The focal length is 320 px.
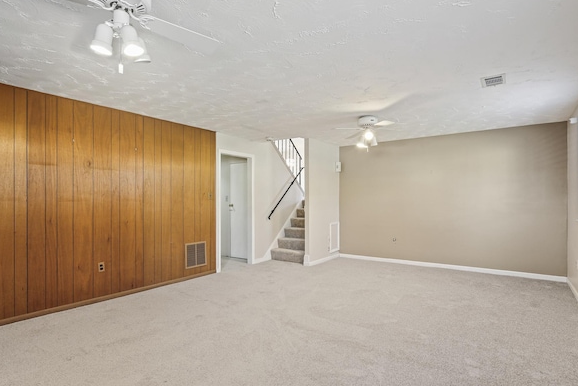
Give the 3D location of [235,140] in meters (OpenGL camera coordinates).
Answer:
(-0.97, 0.95, -5.82)

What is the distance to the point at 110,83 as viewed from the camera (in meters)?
3.23

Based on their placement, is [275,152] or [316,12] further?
[275,152]

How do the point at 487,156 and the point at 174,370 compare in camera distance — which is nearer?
the point at 174,370

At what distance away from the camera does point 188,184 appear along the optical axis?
504cm

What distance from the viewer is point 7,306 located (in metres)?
3.29

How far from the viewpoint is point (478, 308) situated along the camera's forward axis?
3.52m

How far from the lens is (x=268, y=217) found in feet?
21.2

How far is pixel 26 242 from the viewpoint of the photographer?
3.44m

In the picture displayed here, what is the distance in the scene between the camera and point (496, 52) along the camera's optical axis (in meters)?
2.43

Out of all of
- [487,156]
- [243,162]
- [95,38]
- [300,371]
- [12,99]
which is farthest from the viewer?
[243,162]

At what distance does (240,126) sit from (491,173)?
4205mm

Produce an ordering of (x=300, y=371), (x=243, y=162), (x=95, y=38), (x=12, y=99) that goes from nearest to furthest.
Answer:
1. (x=95, y=38)
2. (x=300, y=371)
3. (x=12, y=99)
4. (x=243, y=162)

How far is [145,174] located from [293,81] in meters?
2.62

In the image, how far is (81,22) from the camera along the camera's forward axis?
2127 mm

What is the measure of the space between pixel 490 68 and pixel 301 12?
6.04 feet

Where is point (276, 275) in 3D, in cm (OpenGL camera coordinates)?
(-20, -135, -514)

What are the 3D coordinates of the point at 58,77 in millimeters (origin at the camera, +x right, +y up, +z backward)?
(-2173, 1088, -3093)

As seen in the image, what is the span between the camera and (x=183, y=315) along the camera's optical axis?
3.44m

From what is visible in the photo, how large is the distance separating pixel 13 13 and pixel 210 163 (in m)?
3.43

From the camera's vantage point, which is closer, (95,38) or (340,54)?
(95,38)

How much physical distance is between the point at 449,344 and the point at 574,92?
2990mm

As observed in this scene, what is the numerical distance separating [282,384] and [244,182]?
460 cm
